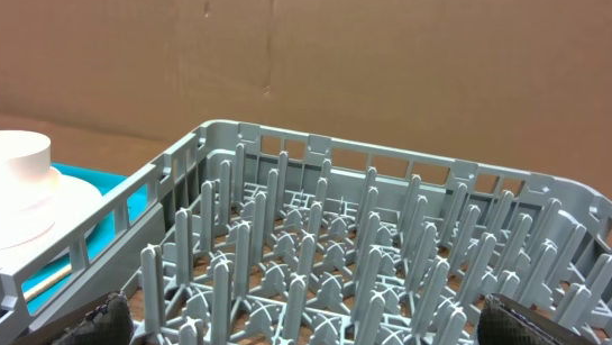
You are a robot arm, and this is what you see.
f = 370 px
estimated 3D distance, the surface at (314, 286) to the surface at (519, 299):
20.3 centimeters
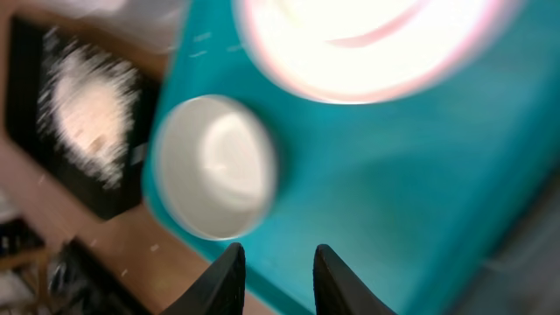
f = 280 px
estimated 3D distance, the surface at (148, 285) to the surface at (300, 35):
35.3 centimeters
